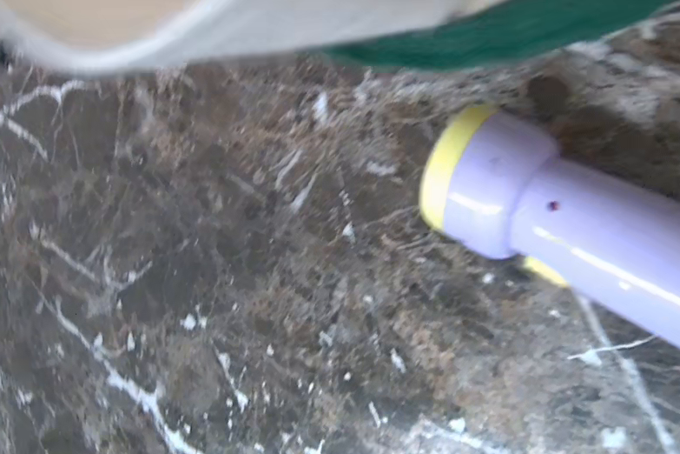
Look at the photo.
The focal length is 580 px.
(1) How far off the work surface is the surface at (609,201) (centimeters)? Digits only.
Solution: 3.4
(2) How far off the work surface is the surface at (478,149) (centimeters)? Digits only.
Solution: 4.3
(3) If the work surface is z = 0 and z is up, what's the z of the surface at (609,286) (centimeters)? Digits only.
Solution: 3.5
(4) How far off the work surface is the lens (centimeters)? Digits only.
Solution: 21.8
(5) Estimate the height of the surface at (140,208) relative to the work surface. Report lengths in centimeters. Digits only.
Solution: 0.0
